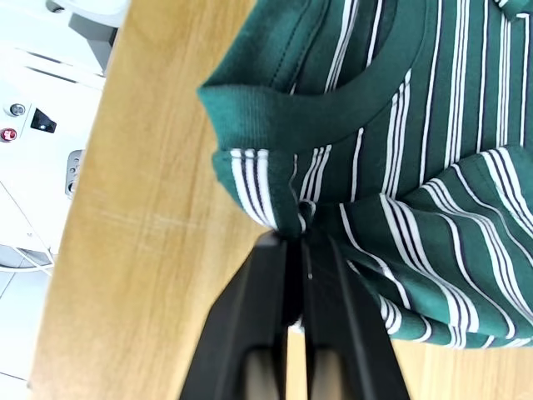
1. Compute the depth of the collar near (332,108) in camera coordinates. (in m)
0.110 m
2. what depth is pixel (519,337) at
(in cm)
11.7 cm
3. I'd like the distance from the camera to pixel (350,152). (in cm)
11.9 cm
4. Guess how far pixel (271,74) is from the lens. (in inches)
3.6 in
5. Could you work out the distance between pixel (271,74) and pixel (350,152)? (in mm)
52 mm
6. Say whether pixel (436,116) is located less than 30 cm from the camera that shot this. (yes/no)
yes
